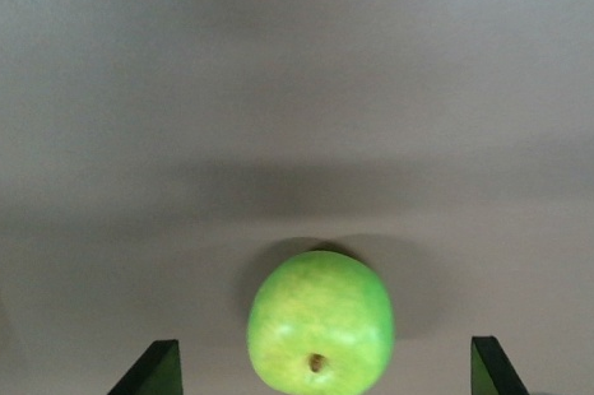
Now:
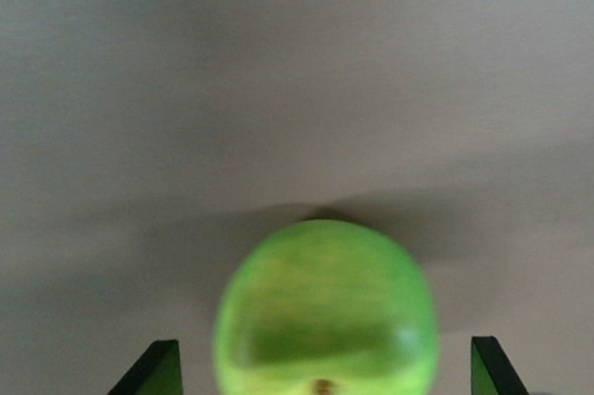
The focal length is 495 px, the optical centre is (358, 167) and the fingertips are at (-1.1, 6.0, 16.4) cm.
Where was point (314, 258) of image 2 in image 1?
[316, 276]
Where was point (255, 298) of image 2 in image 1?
[276, 298]
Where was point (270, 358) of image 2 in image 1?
[284, 337]
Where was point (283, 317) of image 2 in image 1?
[294, 312]
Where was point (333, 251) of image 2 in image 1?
[329, 273]
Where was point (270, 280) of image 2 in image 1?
[287, 288]
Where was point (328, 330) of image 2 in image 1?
[322, 322]
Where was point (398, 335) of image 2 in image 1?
[366, 330]
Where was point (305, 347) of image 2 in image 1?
[306, 331]
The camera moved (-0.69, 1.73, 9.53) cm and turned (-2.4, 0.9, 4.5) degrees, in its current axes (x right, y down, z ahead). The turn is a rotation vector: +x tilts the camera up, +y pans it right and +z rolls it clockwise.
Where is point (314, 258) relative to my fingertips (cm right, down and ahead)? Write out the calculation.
Match in image 1: (316, 276)
Lens distortion: small
With the camera's turn undone = (316, 276) rotated by (2.4, -0.9, -4.5) degrees = (316, 258)
Shift in x = 316 - 314 = 2 px, too small to triangulate
Depth ≈ 16.9 cm
Right of the camera = (x - centre x) × depth / focal length = (314 - 358) × 16.9 / 495 = -1.5 cm
Down from the camera = (y - centre y) × depth / focal length = (258 - 167) × 16.9 / 495 = 3.1 cm
From the fingertips = (right, down, depth) - fingertips = (-1.5, 3.1, 16.9) - (-1.1, 6.0, 16.4) = (-0.4, -2.9, 0.5) cm
Between the fingers? no
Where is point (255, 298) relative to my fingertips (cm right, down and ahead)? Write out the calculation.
Match in image 1: (276, 298)
Lens distortion: small
With the camera's turn undone = (276, 298) rotated by (2.4, -0.9, -4.5) degrees = (279, 283)
Shift in x = 279 - 255 = 24 px
Pixels from centre = 279 - 358 = -79 px
Depth = (focal length × move right - pixels from centre × move ahead) / shift = (495 × (-0.69) - (-79) × 9.53) / 24 = (-341.55 - (-752.87)) / 24 = 411.32 / 24 = 17.1 cm
Right of the camera = (x - centre x) × depth / focal length = (255 - 358) × 17.1 / 495 = -3.6 cm
Down from the camera = (y - centre y) × depth / focal length = (298 - 167) × 17.1 / 495 = 4.5 cm
From the fingertips = (right, down, depth) - fingertips = (-3.6, 4.5, 17.1) - (-1.1, 6.0, 16.4) = (-2.5, -1.5, 0.7) cm
Between the fingers? maybe
